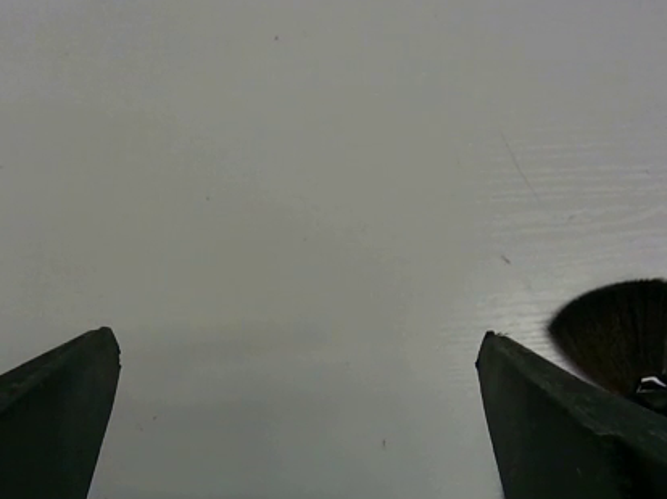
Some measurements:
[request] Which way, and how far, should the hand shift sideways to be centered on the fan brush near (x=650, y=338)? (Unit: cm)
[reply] Right by 13.8 cm
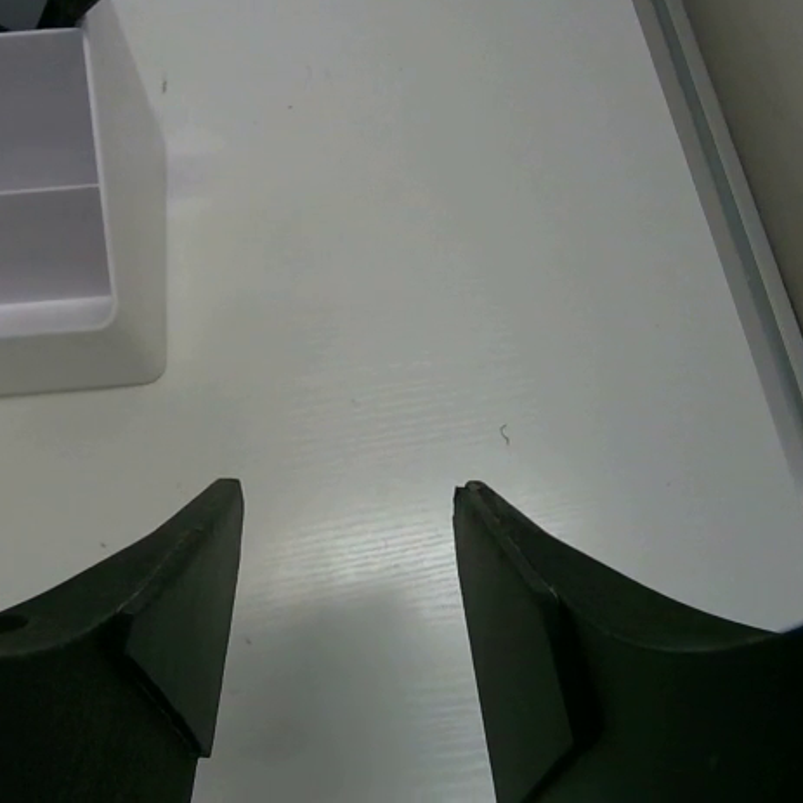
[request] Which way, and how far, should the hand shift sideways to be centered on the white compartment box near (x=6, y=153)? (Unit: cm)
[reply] Left by 15.0 cm
